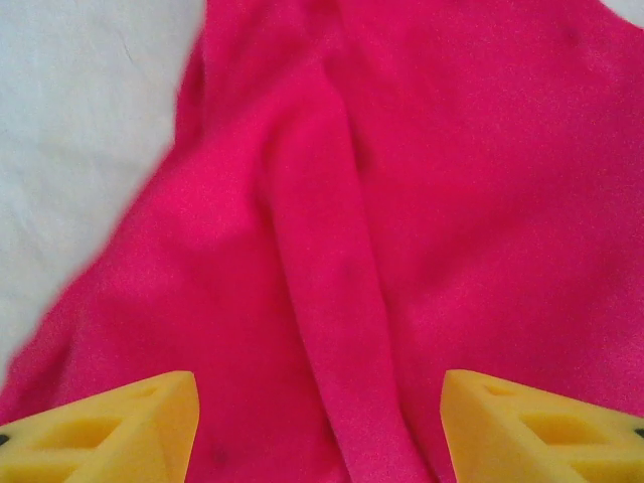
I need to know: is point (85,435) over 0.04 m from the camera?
yep

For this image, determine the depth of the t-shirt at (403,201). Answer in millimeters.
221 mm

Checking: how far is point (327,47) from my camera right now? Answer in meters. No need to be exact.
0.22 m

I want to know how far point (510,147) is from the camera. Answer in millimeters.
227 mm

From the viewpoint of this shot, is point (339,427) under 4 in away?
nope

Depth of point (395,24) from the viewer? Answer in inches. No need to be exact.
9 in

